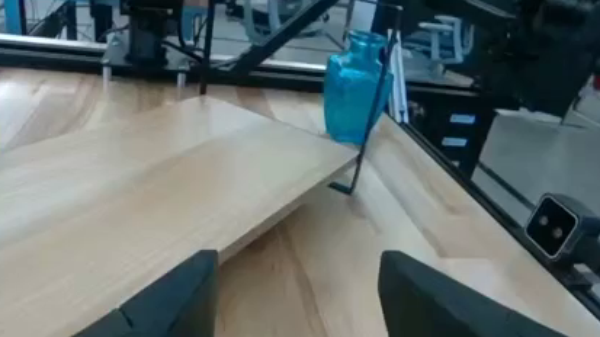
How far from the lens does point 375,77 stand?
1.881 feet

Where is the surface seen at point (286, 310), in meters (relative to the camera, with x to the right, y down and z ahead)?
(-0.009, 0.095, 0.312)

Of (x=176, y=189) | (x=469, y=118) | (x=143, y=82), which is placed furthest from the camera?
(x=469, y=118)

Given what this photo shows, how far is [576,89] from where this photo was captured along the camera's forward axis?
2.583ft

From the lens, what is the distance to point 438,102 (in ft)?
2.760

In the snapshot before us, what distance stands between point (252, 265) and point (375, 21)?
1.770 feet

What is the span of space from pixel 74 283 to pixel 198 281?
0.608 ft

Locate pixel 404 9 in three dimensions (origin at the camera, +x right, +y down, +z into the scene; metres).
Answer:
(0.163, -0.250, 0.767)

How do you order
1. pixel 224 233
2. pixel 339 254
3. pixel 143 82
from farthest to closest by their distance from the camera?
pixel 143 82 → pixel 339 254 → pixel 224 233

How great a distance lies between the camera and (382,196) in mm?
483

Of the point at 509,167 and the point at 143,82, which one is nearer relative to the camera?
the point at 143,82

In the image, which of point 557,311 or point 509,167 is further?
point 509,167

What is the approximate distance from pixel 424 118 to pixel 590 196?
257.1cm

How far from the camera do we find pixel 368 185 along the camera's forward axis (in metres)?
0.502

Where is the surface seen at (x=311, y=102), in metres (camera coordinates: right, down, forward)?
(0.016, -0.101, 0.733)

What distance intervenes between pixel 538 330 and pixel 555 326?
1.065ft

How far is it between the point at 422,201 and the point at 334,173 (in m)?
0.121

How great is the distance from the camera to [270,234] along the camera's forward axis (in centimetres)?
38.7

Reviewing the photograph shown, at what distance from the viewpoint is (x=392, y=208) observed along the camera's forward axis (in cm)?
46.4

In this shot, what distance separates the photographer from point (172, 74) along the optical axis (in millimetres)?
703

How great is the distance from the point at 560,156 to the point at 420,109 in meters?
3.090

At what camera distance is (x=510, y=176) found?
2994 mm
